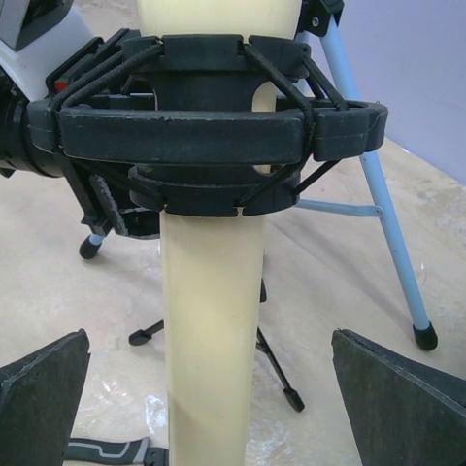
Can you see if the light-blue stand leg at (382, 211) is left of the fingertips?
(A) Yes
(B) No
B

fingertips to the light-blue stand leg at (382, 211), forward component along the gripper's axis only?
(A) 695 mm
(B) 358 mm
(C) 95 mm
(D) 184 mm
D

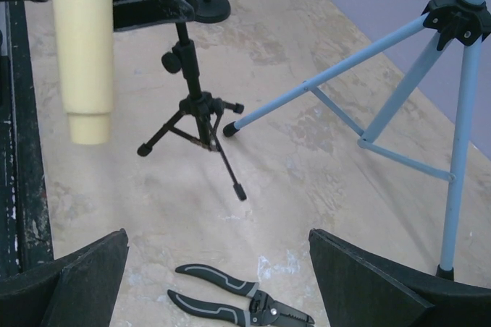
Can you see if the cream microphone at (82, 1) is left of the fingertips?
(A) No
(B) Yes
B

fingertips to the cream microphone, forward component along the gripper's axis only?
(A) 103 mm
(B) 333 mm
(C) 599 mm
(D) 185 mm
A

